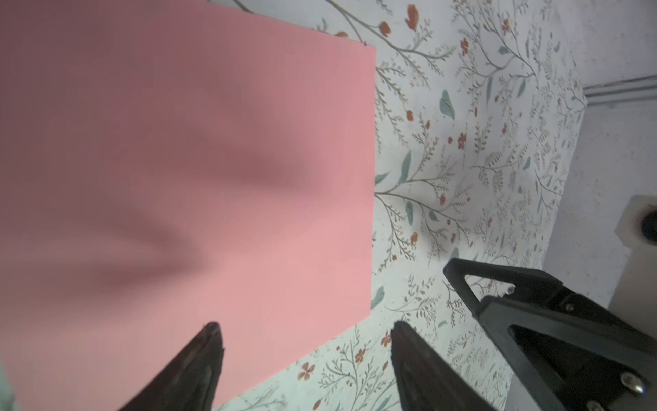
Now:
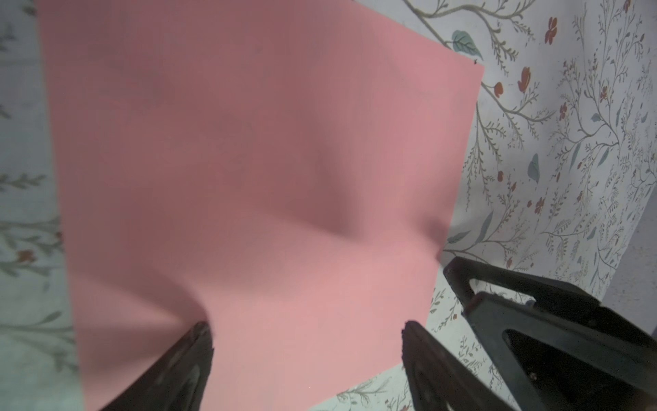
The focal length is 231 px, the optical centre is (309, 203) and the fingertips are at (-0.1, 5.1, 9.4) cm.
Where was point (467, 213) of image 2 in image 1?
[381, 155]
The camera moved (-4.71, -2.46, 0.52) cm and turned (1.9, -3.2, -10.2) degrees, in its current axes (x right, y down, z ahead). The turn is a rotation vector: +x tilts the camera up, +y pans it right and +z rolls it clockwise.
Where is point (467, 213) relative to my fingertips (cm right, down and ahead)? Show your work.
Same point in image 1: (381, 155)
Lens distortion: small
Without the rotation = (381, 155) rotated by (-1.9, 3.2, 10.2) degrees = (402, 177)
Disparity in x = 402 - 467 = -65 px
Pixels from centre = 402 - 309 = 93 px
Depth = (focal length · move right - pixels from centre · move ahead) / disparity = (231 · (-4.71) - 93 · 0.52) / (-65) = (-1088.01 - 48.36) / (-65) = -1136.37 / (-65) = 17.5 cm
Right of the camera = (x - centre x) · depth / focal length = (467 - 309) · 17.5 / 231 = 12.0 cm
Down from the camera = (y - centre y) · depth / focal length = (213 - 203) · 17.5 / 231 = 0.8 cm
From the fingertips = (right, down, depth) - fingertips = (12.0, 0.8, 17.5) - (-0.1, 5.1, 9.4) = (12.1, -4.3, 8.1) cm
Between the fingers? no
